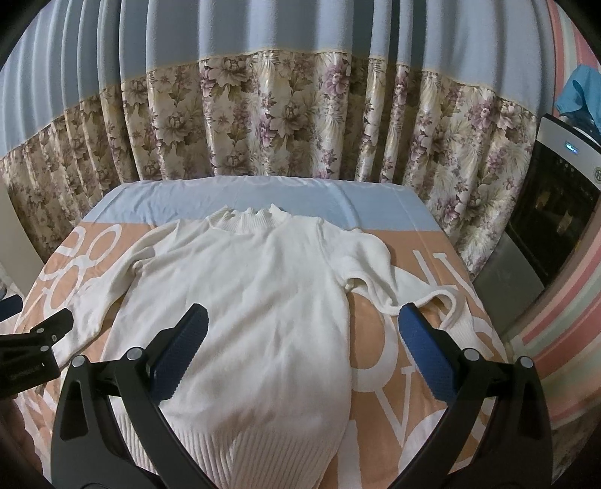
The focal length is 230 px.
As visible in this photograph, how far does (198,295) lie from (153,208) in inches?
13.98

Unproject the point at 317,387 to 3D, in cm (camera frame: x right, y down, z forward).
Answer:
(2.0, 17.2, 23.4)

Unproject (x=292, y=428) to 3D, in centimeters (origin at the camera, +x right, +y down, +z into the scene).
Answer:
(-1.0, 21.0, 19.8)

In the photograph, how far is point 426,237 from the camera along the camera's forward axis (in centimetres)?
47.2

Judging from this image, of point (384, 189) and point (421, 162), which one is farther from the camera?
point (421, 162)

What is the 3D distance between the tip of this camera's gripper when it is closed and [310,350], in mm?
178

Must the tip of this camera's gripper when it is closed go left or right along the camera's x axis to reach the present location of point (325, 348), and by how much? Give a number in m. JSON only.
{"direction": "right", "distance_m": 0.030}

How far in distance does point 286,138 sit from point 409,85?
47.5 centimetres

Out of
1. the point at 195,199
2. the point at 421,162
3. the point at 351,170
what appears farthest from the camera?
the point at 351,170

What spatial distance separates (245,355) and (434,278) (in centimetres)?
34.7

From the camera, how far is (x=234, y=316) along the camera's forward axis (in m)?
0.306

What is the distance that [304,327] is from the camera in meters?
0.301

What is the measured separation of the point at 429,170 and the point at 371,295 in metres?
0.694

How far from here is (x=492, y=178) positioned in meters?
0.595

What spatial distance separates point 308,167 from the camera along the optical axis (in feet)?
2.841

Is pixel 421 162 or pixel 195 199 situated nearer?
pixel 195 199

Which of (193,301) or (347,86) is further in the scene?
(347,86)

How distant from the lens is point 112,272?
1.127ft

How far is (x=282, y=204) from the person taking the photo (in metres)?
0.550

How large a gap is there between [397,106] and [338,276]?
608 mm

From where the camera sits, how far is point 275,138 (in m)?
0.716

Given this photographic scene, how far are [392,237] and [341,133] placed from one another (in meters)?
0.425

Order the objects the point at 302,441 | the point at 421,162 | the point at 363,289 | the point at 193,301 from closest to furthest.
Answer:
the point at 302,441 < the point at 193,301 < the point at 363,289 < the point at 421,162

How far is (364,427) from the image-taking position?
0.195 metres

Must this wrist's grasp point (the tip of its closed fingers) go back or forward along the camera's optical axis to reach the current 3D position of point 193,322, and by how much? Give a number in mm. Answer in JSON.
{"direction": "back", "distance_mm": 39}

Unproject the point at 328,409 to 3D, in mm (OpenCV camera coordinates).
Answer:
(32, 193, 214)

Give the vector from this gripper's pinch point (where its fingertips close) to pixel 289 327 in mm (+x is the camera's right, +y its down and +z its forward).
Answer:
(-17, 80, 171)
